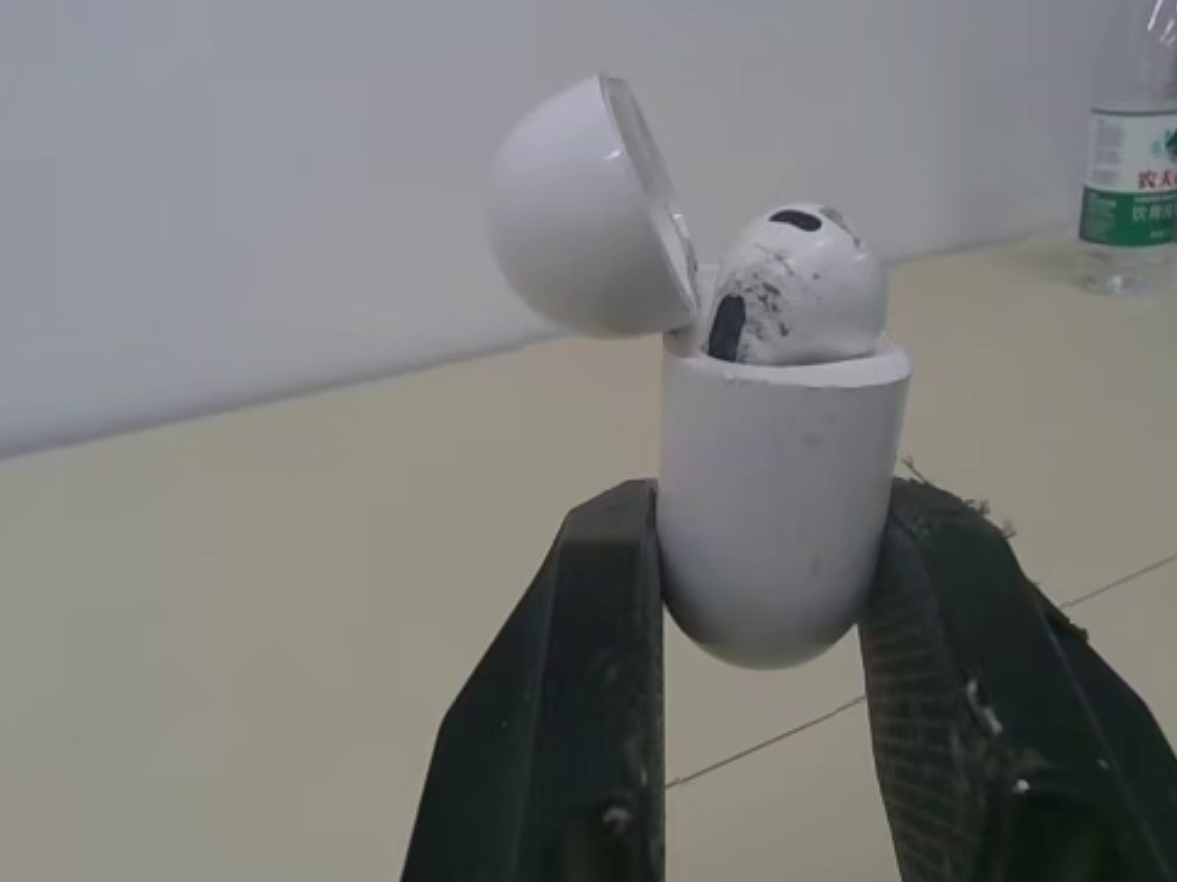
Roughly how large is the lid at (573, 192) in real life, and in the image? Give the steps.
True size ~ 1.9 cm
Edge pixels: (544, 103), (621, 334)
Size in the image = sqrt((621 - 544)**2 + (334 - 103)**2) = 243 px
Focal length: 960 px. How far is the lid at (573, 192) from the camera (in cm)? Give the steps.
Depth = focal length * true size / size in the image = 960 * 1.9 / 243 = 7.5 cm
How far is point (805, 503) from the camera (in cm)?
7.8
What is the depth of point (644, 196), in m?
0.07
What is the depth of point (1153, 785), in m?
0.06
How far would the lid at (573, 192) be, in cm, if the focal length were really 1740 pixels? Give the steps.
Depth = focal length * true size / size in the image = 1740 * 1.9 / 243 = 13.6 cm
